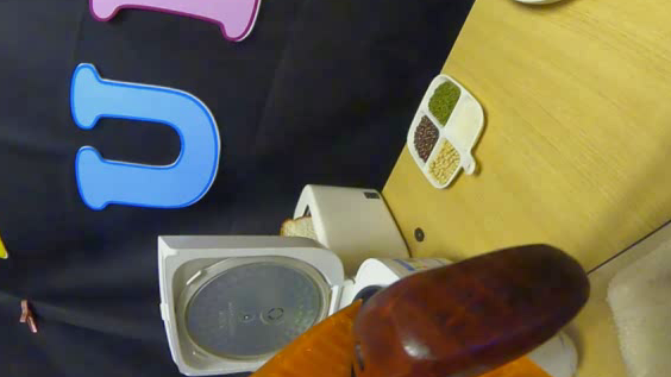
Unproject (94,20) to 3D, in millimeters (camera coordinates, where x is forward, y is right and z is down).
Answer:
(485, -420, -289)

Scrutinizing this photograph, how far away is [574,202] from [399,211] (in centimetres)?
38.1

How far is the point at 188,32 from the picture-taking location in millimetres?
549

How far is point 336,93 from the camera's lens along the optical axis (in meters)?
0.681

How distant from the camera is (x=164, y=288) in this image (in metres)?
0.383

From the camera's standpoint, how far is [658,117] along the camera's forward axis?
266 mm

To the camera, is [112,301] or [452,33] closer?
[452,33]

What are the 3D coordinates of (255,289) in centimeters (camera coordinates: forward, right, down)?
(45.0, -10.1, 14.2)

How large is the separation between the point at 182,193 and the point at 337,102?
364mm

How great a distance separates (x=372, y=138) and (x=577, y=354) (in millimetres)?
578

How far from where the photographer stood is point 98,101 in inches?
22.67

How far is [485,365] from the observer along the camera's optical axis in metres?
0.074

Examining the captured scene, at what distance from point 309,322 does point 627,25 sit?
593 mm

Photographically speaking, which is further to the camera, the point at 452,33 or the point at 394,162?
the point at 394,162

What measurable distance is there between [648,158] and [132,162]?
790 millimetres

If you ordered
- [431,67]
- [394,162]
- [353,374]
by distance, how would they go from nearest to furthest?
[353,374]
[431,67]
[394,162]

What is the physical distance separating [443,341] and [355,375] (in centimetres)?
3.6

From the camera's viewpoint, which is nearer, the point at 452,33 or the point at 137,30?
the point at 137,30

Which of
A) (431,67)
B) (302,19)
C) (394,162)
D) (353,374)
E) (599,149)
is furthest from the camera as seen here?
(394,162)

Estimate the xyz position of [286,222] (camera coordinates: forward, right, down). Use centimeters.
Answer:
(65.1, -8.5, 6.8)

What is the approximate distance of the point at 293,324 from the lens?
1.664 ft

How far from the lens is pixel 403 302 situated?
8.4 centimetres

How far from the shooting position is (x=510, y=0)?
0.450 m
